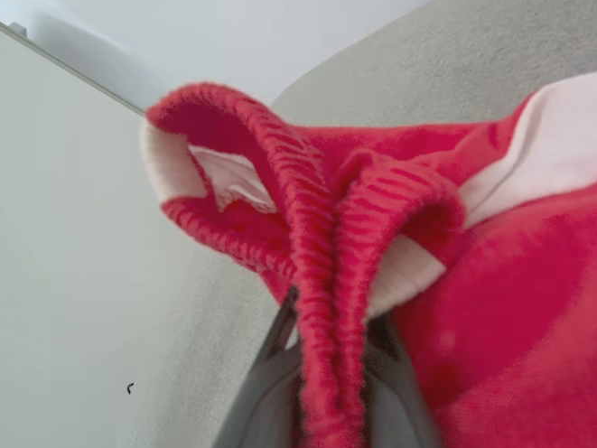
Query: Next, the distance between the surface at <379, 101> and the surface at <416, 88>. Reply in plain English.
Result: The distance from the surface at <379, 101> to the surface at <416, 88> is 3.2 cm.
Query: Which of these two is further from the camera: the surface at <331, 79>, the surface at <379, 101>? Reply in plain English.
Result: Between the surface at <331, 79> and the surface at <379, 101>, the object deeper in the scene is the surface at <331, 79>.
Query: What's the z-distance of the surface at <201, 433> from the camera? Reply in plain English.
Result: Looking through the camera, the surface at <201, 433> is about 27.4 cm away.
